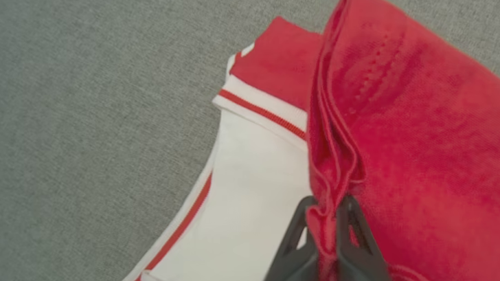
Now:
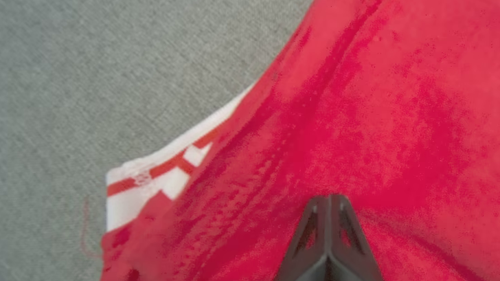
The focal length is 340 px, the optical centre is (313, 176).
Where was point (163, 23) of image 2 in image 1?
[113, 176]
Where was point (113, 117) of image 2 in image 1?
[98, 252]
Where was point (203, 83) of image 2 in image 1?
[149, 215]
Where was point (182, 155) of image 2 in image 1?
[139, 279]
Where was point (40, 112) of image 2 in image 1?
[52, 257]
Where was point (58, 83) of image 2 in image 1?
[57, 235]
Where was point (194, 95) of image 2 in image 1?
[145, 225]
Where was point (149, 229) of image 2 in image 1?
out of view
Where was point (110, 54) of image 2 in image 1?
[85, 207]
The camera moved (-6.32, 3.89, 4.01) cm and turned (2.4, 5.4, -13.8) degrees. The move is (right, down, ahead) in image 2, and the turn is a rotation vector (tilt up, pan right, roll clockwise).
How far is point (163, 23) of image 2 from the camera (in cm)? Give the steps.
Same point in image 1: (113, 176)
Lens distortion: small
With the camera's turn undone = (113, 176) rotated by (-2.4, -5.4, 13.8) degrees = (73, 136)
Shift in y = 136 − 23 = 113 px
Pixels from centre = 136 − 176 = -40 px
Depth = (focal length × move down − pixels from centre × move ahead) ÷ shift = (340 × 3.89 − (-40) × 4.01) ÷ 113 = (1322.6 − (-160.4)) ÷ 113 = 1483 ÷ 113 = 13.1 cm
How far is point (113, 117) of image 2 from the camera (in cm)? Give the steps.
Same point in image 1: (98, 252)
Lens distortion: small
With the camera's turn undone = (98, 252) rotated by (-2.4, -5.4, 13.8) degrees = (33, 211)
Shift in y = 211 − 117 = 94 px
Pixels from centre = 211 − 176 = 35 px
Depth = (focal length × move down − pixels from centre × move ahead) ÷ shift = (340 × 3.89 − 35 × 4.01) ÷ 94 = (1322.6 − 140.35) ÷ 94 = 1182.25 ÷ 94 = 12.6 cm
